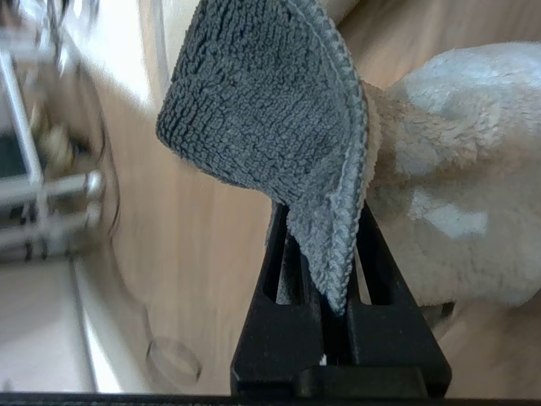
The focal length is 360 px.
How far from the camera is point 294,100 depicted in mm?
103

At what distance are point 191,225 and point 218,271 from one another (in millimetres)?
107

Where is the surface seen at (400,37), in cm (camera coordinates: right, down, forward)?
(10.3, -13.1, 28.0)

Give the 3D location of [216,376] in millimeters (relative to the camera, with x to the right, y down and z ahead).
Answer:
(-108, 348, 726)

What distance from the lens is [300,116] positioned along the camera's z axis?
10.3 cm

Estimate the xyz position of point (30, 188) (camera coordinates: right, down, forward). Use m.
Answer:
(-0.728, -0.043, 1.130)

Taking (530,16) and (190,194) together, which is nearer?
(530,16)

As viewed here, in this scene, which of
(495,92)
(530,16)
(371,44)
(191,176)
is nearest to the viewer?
(495,92)

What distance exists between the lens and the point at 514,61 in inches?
5.69

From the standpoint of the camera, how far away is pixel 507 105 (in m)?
0.136

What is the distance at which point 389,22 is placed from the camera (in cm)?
28.3

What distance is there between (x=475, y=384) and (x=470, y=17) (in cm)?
30.7

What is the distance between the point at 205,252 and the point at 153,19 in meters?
0.411

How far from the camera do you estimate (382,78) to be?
0.302m

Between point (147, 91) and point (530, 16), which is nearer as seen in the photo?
point (530, 16)

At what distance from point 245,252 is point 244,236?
0.026 m

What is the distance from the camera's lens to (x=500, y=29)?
23.0 centimetres

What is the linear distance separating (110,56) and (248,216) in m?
0.618

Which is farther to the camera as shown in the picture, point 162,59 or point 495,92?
point 162,59

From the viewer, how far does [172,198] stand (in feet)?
2.382

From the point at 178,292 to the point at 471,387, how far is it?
2.020 ft

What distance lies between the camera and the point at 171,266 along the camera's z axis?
81.0 cm

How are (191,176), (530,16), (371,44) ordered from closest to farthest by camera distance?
(530,16) → (371,44) → (191,176)
